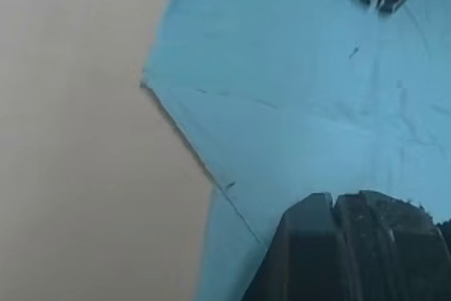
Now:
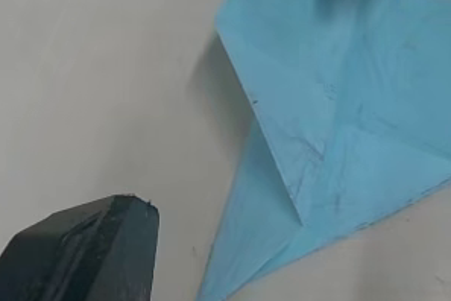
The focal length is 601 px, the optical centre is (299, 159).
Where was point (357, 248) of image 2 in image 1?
out of view
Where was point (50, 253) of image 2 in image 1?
on the gripper
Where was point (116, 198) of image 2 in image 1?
on the gripper
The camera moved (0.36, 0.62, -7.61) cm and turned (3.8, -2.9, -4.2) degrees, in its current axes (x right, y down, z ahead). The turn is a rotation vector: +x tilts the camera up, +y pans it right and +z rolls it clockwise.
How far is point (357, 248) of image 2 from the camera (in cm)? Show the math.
Match in image 1: out of view, so can't triangulate
Estimated depth ≈ 17.7 cm
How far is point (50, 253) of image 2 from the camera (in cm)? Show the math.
Match in image 1: it moves with the camera, so can't triangulate
Estimated depth ≈ 7.0 cm
